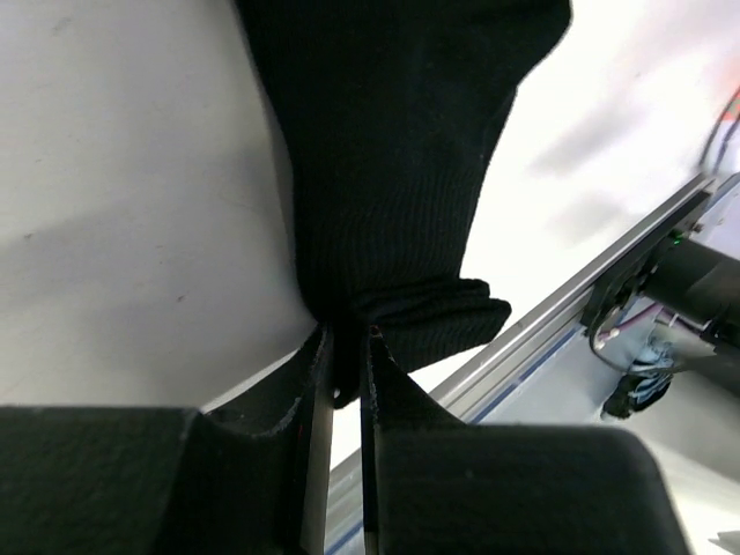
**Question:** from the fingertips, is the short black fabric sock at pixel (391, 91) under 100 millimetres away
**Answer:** yes

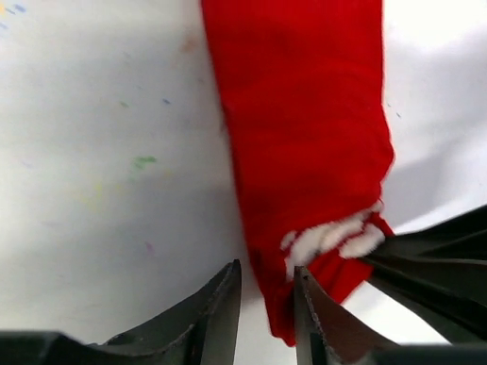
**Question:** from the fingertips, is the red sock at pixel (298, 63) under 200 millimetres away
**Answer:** yes

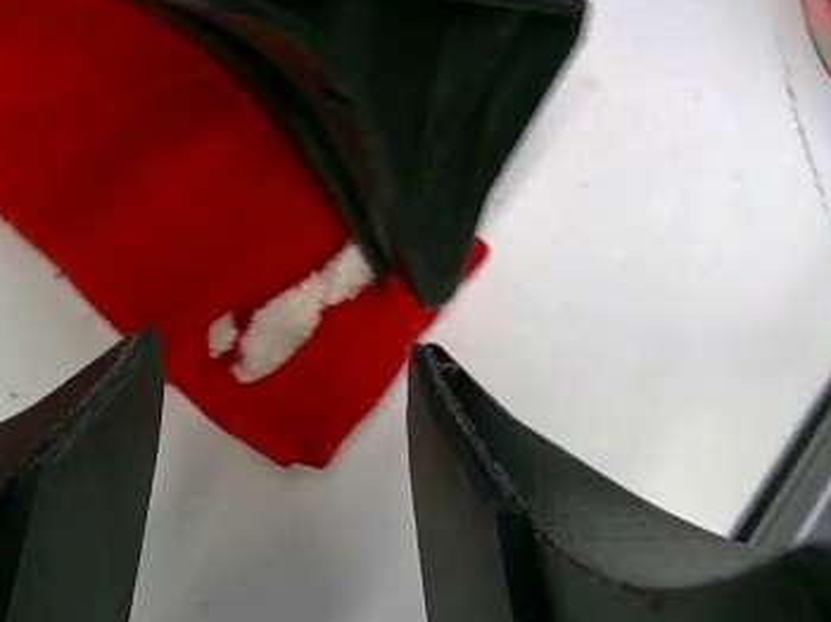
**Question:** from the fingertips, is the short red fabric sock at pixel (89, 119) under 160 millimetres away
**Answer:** yes

